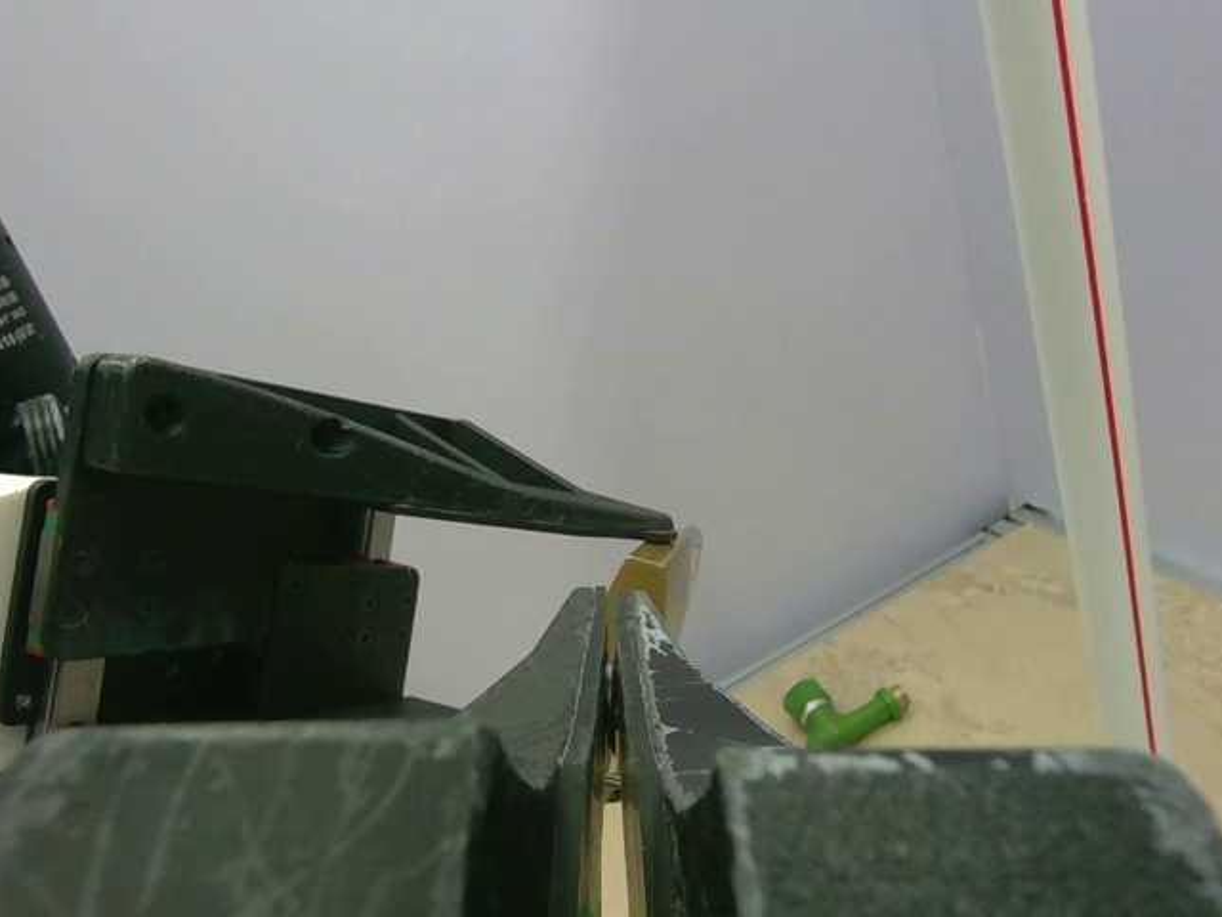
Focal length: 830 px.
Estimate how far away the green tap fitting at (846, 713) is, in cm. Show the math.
True span ≈ 9.5 cm
Edge pixels: (789, 713), (904, 713)
Span in pixels = 904 − 789 = 115 px
Depth = focal length × true span / span in pixels = 830 × 9.5 / 115 = 68.6 cm
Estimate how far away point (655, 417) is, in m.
0.78
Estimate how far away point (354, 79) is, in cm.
62.7
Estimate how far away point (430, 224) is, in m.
0.67
